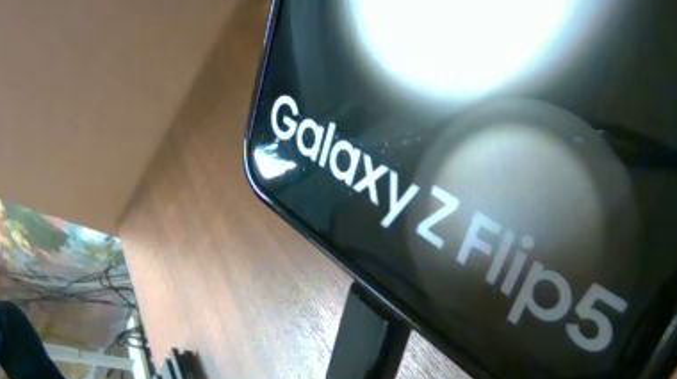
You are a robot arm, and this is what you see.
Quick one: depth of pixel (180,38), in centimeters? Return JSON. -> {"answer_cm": 78.8}
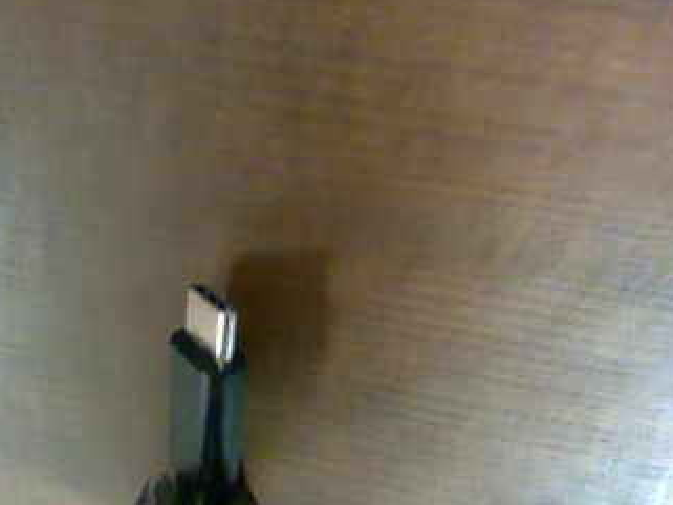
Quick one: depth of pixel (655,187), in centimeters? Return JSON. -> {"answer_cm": 7.6}
